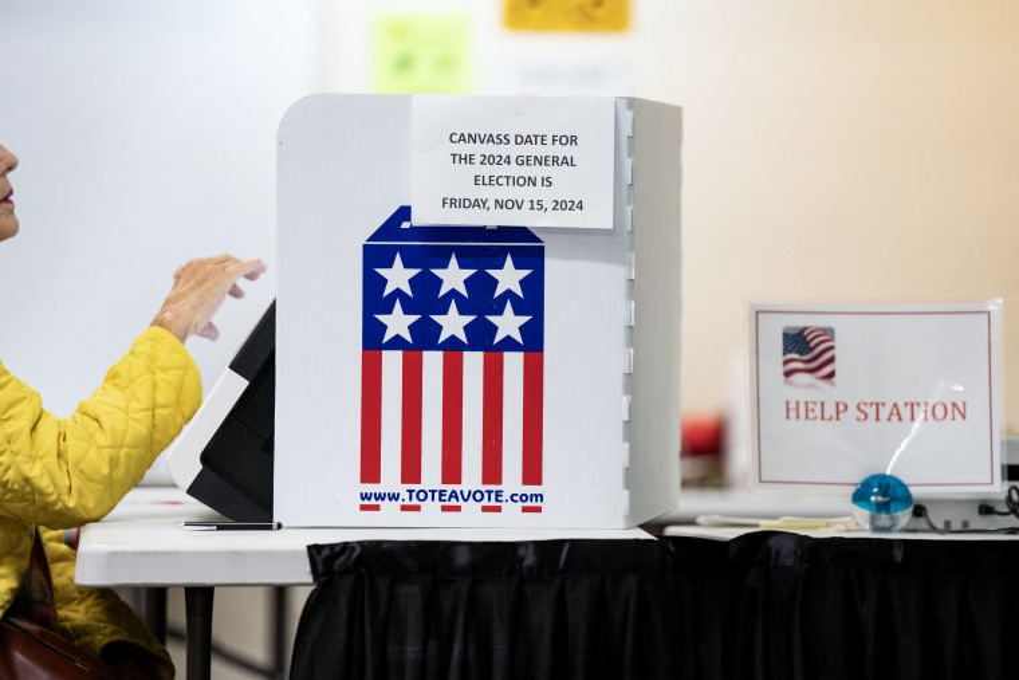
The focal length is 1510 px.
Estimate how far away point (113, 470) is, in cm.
194.4
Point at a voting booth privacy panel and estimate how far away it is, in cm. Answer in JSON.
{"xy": [475, 313], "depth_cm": 193.8}
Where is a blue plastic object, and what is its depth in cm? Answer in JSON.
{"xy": [882, 503], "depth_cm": 203.1}
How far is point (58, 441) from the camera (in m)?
1.902
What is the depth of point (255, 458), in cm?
200.8
